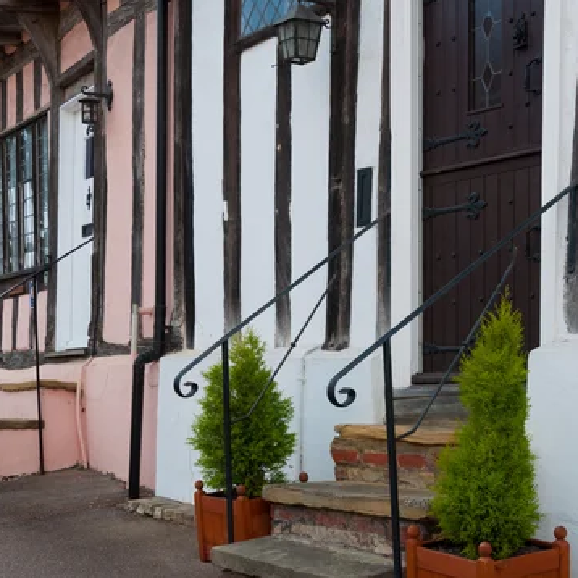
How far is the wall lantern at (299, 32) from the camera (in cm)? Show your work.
Opposite edges: (301, 1), (301, 65)
Real size ≈ 34.7 cm
Apparent size = 65 − 1 = 64 px
Focal length ≈ 990 px
Depth = focal length × real size / apparent size = 990 × 34.7 / 64 = 536.8 cm
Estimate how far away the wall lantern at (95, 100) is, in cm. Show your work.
Opposite edges: (110, 79), (87, 126)
Real size ≈ 41.0 cm
Apparent size = √((110 − 87)² + (126 − 79)²) = 52 px
Depth = focal length × real size / apparent size = 990 × 41.0 / 52 = 780.6 cm
